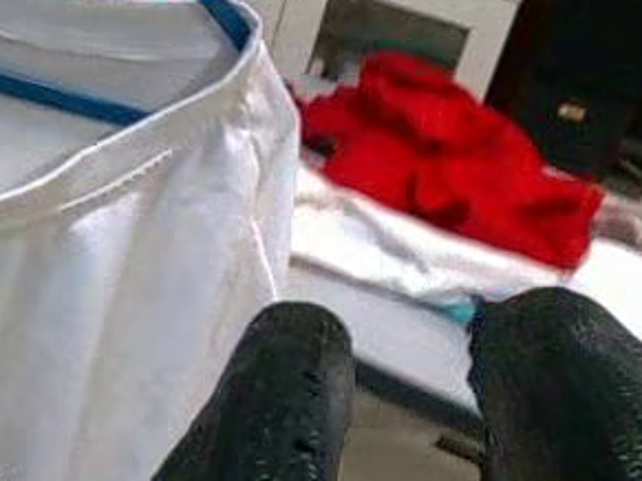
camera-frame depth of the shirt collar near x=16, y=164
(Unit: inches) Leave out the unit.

11.2

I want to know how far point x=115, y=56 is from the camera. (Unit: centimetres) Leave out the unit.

29.6

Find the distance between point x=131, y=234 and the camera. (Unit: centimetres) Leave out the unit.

30.5

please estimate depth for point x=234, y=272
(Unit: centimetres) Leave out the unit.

32.7

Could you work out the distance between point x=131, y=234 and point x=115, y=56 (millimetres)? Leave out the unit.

60

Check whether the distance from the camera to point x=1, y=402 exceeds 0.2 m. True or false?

true

